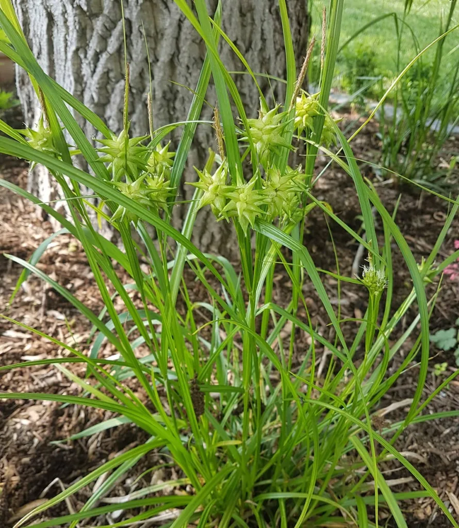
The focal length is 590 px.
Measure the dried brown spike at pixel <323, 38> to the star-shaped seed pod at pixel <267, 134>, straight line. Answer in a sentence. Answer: They're about 5.7cm apart.
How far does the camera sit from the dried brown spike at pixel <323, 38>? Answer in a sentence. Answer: It's roughly 29.9cm from the lens.
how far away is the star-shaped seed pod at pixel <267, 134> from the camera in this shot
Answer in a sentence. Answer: It's 29.5cm away.
